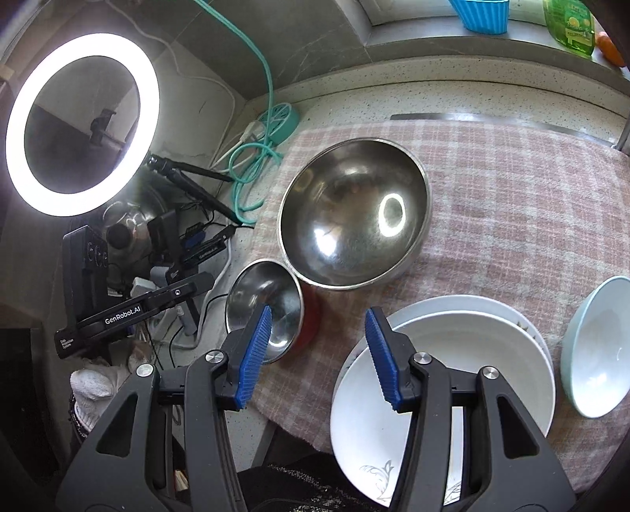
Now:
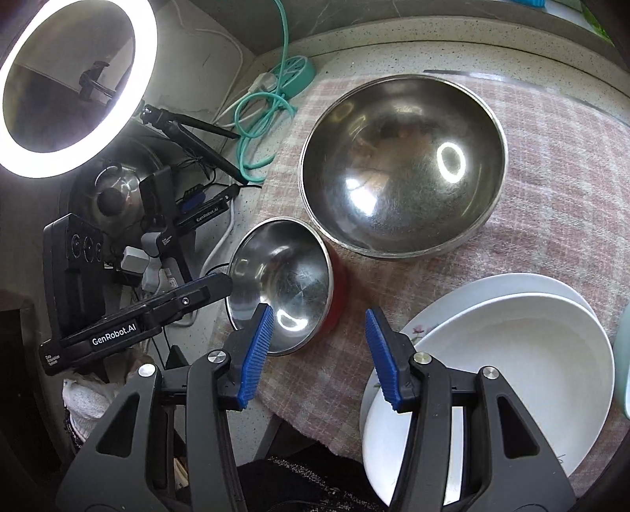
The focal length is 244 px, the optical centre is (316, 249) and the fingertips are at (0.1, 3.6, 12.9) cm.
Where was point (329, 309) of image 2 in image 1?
[301, 329]
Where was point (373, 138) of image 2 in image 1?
[332, 196]
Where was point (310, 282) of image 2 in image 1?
[292, 309]
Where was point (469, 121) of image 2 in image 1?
[407, 177]
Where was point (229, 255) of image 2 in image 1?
[228, 287]
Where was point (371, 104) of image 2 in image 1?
[330, 169]
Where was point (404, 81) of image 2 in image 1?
[357, 146]
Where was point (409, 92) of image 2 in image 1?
[360, 154]
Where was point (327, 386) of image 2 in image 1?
[308, 391]
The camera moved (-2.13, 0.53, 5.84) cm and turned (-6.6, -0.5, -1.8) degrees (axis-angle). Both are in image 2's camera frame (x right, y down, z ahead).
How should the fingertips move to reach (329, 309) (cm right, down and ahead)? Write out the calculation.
Same point in image 1: (301, 329)
Lens distortion: too large to triangulate
Depth by eye ~ 16.3 cm
Right of the camera = (x - centre x) * depth / focal length = (329 - 316) * 16.3 / 244 = 0.9 cm
Down from the camera = (y - centre y) * depth / focal length = (309 - 249) * 16.3 / 244 = 4.0 cm
Offset = (right, down, depth) - fingertips = (0.9, 4.0, 16.3) - (0.1, 3.6, 12.9) = (0.8, 0.4, 3.4) cm
Is that point where the fingertips would close? no
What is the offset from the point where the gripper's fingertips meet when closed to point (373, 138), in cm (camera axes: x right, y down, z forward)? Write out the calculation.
Same point in image 1: (332, 196)
Lens distortion: too large to triangulate
Depth by eye ~ 17.1 cm
Right of the camera ~ 4.4 cm
Down from the camera ~ -8.6 cm
Offset = (right, down, depth) - fingertips = (4.4, -8.6, 17.1) - (0.1, 3.6, 12.9) = (4.3, -12.2, 4.2) cm
Is that point where the fingertips would close? no
